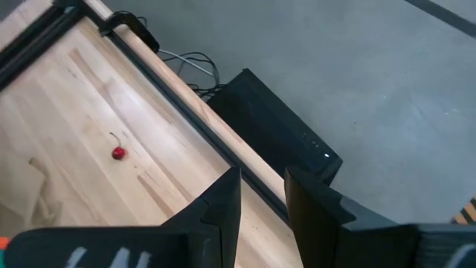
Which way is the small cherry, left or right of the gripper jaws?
left
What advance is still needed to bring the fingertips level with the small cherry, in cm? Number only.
31.3
